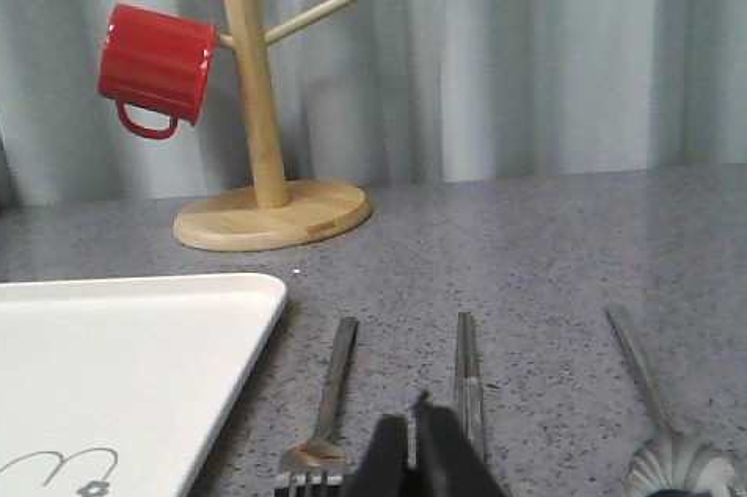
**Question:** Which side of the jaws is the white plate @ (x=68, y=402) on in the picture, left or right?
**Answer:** Left.

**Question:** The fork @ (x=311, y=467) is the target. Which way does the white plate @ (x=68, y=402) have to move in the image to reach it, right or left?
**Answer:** Right.

